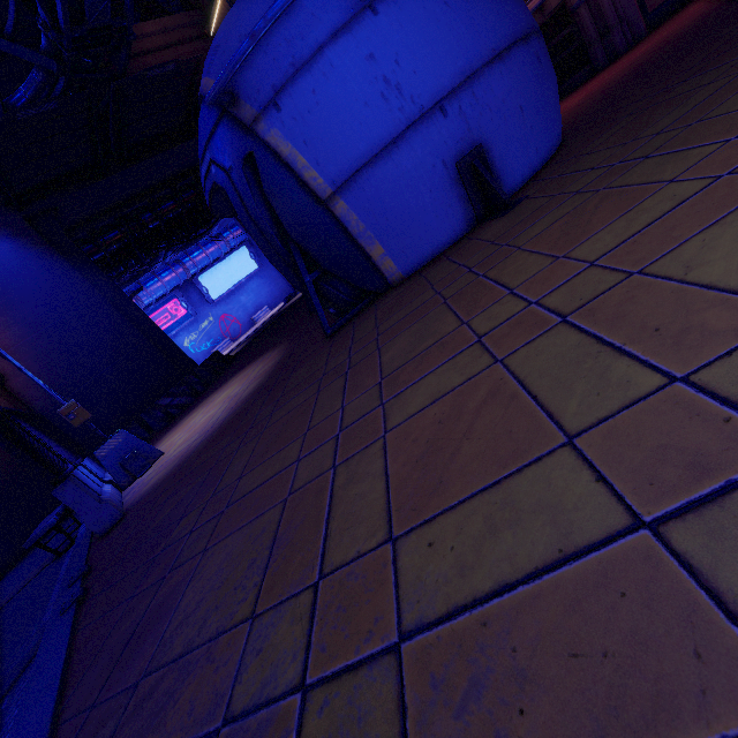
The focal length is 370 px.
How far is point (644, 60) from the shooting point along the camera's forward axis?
27.0 feet

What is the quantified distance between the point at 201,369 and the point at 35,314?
635 centimetres

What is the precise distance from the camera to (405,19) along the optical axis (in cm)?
488

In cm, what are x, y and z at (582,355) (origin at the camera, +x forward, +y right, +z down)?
(183, 106, -7)

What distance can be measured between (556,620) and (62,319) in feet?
62.3

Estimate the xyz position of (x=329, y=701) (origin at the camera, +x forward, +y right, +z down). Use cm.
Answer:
(128, -14, 115)

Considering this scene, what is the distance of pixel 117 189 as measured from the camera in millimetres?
17688

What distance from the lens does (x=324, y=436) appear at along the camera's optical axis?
3158 mm

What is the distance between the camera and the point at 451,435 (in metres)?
2.02

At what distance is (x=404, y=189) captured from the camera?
5383 mm

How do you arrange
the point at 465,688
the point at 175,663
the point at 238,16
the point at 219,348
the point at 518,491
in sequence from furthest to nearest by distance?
the point at 219,348 → the point at 238,16 → the point at 175,663 → the point at 518,491 → the point at 465,688

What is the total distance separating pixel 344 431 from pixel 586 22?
1703 centimetres

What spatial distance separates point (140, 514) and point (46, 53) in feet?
52.2

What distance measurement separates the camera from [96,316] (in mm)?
15430

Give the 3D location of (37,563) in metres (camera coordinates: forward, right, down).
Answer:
(8.62, -7.74, 4.54)

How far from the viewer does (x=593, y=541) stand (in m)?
1.13

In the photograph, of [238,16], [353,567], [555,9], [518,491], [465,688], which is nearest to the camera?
[465,688]

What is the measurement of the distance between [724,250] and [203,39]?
2670 centimetres

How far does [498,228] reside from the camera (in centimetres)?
486

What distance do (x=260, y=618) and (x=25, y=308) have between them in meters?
18.1

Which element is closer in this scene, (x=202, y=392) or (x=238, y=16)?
(x=238, y=16)

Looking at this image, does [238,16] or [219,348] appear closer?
[238,16]

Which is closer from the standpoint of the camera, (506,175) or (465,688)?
(465,688)
